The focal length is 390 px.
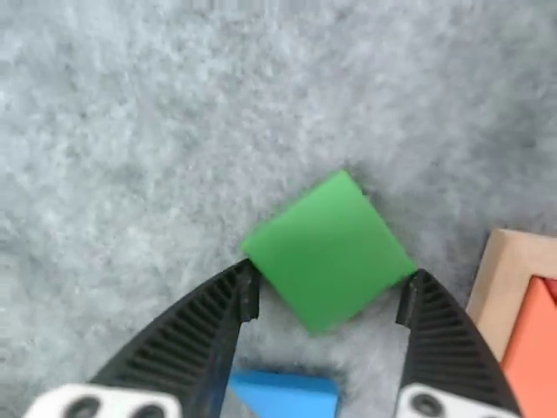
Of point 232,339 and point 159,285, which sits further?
point 159,285

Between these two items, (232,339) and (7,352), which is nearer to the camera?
(232,339)

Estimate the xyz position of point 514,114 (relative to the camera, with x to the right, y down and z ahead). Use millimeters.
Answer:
(62, -26, 108)

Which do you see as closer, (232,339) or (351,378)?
(232,339)

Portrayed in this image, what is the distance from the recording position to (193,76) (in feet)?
0.370

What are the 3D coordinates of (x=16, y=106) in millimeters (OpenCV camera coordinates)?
(-82, -31, 119)

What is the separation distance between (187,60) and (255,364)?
0.318 ft

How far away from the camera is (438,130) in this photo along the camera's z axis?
0.364 feet

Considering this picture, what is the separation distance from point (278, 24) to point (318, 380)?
0.357ft

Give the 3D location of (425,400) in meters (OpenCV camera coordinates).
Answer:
(0.025, 0.035, 0.073)

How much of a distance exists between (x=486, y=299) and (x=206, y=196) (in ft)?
0.283

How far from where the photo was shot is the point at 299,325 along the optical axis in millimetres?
126

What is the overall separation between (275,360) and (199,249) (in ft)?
0.145

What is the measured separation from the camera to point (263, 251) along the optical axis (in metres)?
0.111

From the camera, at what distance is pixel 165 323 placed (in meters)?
0.093

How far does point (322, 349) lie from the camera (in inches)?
5.02

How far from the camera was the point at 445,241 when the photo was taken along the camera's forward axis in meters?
0.117

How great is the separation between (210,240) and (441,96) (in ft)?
0.261

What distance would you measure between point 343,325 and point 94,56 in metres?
0.110

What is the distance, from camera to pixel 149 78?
4.49 inches

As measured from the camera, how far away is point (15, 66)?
11.6 centimetres
